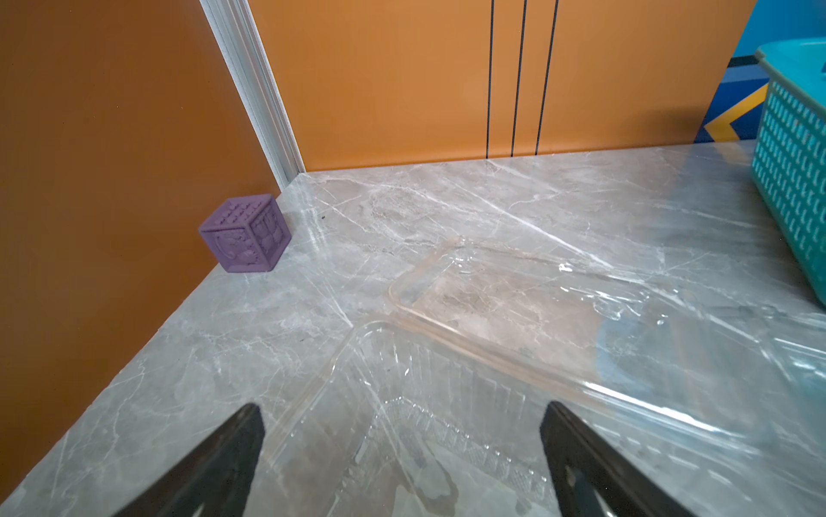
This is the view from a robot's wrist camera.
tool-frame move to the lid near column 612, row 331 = 0.143 m right, 0.046 m down, 0.093 m forward
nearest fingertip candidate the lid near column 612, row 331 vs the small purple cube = lid
